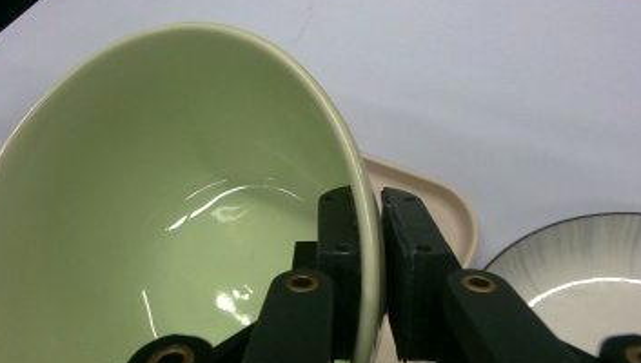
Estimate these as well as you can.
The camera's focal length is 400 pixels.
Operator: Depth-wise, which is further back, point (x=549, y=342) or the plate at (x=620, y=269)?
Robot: plate at (x=620, y=269)
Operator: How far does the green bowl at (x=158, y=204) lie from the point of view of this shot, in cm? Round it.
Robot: 18
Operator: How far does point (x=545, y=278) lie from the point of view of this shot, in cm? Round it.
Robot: 19
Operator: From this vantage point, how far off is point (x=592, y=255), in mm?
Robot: 191
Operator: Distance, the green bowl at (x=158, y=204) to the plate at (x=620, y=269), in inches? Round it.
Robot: 9
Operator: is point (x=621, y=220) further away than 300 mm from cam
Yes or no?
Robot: No.
